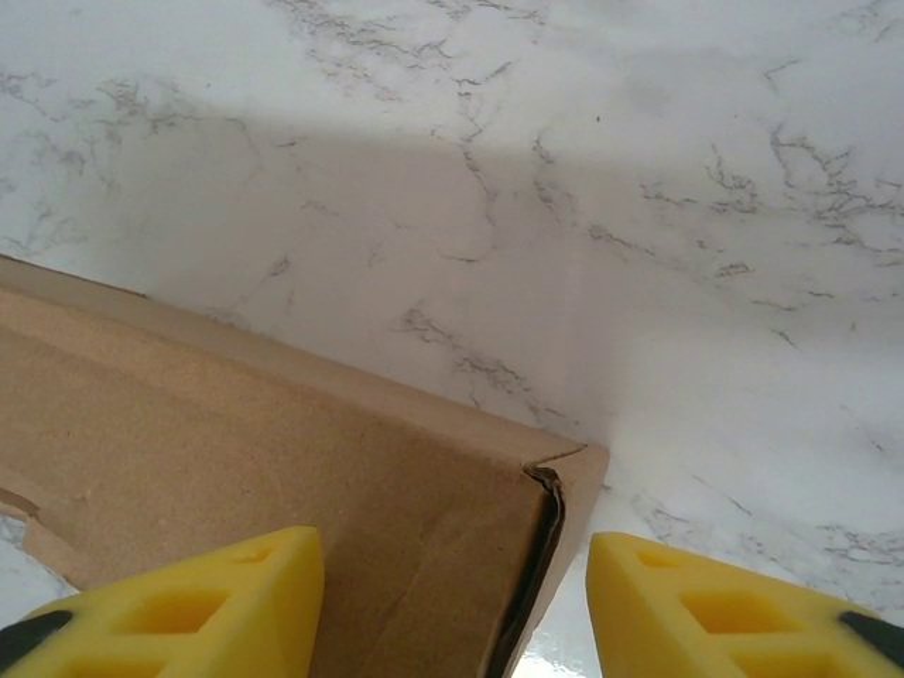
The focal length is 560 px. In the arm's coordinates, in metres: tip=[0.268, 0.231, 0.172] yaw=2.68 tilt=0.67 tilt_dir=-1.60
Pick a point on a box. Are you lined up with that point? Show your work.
Box: pixel (421, 488)
Spot straight below the gripper: (455, 558)
Offset right in the picture ≈ -0.006 m
Offset up in the picture ≈ 0.012 m
Picture right, in the arm's axes = (cos(yaw), sin(yaw)) = (cos(2.68), sin(2.68)) = (-0.895, 0.445)
Picture up, in the arm's axes = (-sin(yaw), cos(yaw)) = (-0.445, -0.895)
Move = offset right * picture right + offset up * picture up = -0.006 * (-0.895, 0.445) + 0.012 * (-0.445, -0.895) = (0.000, -0.013) m
New position = tip + move = (0.268, 0.231) + (0.000, -0.013) = (0.268, 0.218) m
Length of the move = sqrt(0.000^2 + (-0.013)^2) = 0.013 m
Lined up (within 0.02 m)? 0.013 < 0.02, so yes
